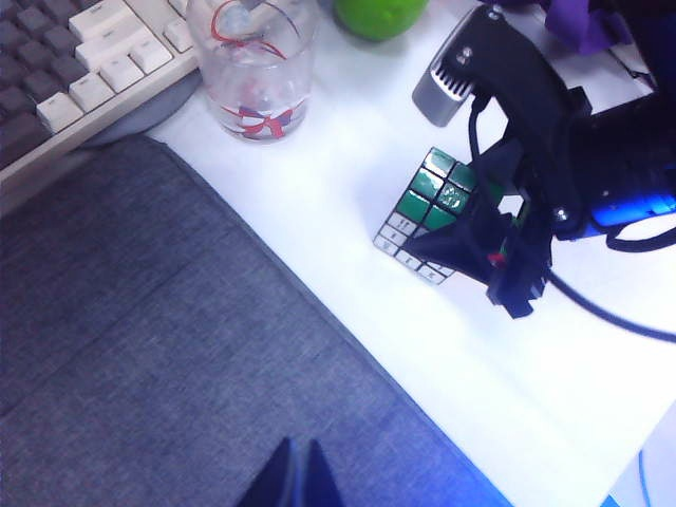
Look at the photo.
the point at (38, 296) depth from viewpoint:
28.5 centimetres
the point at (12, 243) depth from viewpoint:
29.0 centimetres
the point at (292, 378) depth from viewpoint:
29.3 centimetres
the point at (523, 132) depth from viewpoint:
23.3 centimetres
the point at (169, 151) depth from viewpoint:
32.7 centimetres
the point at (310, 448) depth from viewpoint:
28.2 centimetres
